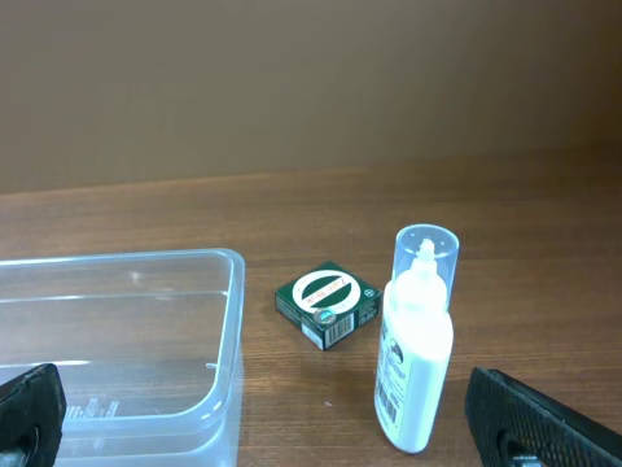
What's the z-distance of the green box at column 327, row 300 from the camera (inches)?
13.4
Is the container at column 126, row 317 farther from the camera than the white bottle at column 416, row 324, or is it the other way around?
container
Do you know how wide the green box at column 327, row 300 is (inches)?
2.6
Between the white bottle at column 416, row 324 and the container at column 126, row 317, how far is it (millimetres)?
269
